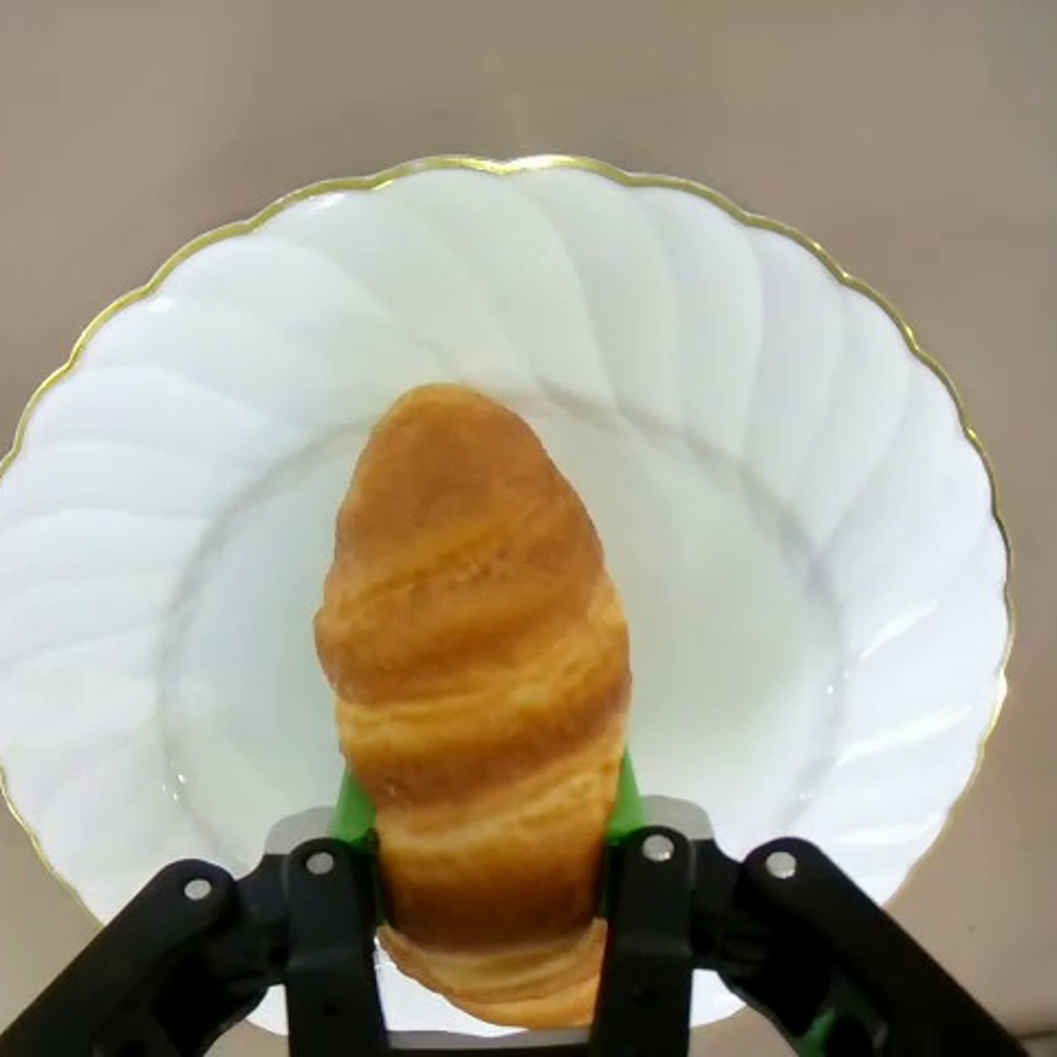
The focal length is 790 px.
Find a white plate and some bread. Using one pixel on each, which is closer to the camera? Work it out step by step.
White plate: pixel (776, 549), depth: about 14.2 cm
Bread: pixel (474, 663), depth: about 11.3 cm
Comparison: 11.3 < 14.2
Answer: bread
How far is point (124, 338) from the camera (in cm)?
12.0
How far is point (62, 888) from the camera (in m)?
0.19
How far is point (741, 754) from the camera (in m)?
0.16
